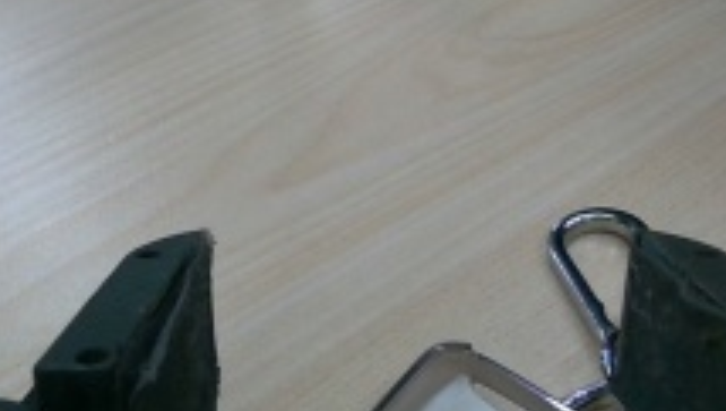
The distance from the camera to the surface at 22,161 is 206 mm.
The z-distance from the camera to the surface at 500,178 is 182 mm.
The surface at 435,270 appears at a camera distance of 161 mm.
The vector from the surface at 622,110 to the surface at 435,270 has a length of 75 mm.
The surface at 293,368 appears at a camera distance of 145 mm.
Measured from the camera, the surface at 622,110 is 197 mm away.
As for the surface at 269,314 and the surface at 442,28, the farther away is the surface at 442,28.
